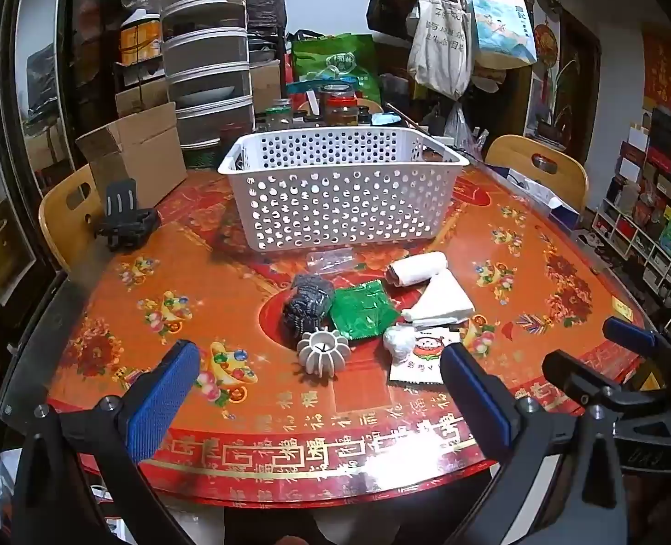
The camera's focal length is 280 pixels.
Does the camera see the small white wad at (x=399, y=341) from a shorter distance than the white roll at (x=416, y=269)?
yes
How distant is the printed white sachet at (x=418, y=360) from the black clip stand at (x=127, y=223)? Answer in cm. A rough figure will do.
That's roughly 45 centimetres.
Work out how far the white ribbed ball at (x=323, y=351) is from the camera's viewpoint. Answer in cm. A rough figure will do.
It's roughly 22 centimetres from the lens.
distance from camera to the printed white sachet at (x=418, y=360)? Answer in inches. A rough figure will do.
Its depth is about 9 inches.
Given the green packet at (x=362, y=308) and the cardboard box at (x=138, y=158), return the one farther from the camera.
It would be the cardboard box.
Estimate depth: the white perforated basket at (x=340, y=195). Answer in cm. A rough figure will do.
It's roughly 31 centimetres from the lens.
